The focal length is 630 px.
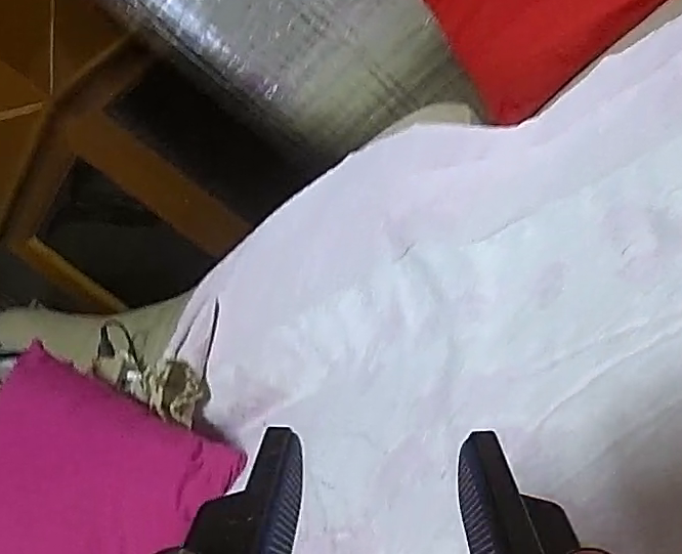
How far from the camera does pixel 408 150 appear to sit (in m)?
0.627

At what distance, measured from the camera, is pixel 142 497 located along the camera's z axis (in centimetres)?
61.2

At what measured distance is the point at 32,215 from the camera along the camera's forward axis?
1.067 m

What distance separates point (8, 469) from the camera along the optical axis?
25.49 inches

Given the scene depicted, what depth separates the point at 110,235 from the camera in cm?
114.7

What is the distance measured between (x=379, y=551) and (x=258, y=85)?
86.8 cm

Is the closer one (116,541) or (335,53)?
(116,541)

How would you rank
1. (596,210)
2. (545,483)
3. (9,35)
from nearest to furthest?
(545,483), (596,210), (9,35)

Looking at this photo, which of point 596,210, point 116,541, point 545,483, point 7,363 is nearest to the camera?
point 545,483

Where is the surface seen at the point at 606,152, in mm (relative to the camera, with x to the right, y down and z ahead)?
(191, -91, 421)

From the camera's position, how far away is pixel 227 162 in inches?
41.77

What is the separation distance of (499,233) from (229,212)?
24.74 inches

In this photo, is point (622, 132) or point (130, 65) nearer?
point (622, 132)

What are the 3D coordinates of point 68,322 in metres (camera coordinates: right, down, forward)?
(-0.512, 0.084, 1.102)

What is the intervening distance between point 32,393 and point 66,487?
0.155m

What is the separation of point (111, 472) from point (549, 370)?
1.634ft

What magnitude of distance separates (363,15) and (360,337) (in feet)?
1.905

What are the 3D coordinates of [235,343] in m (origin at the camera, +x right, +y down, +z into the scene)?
(-0.123, 0.077, 0.720)

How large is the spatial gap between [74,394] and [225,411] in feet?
0.629

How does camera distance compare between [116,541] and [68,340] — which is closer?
[116,541]

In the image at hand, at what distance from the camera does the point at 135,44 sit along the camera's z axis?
40.75 inches

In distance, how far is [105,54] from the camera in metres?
0.967

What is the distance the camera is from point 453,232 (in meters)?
0.513
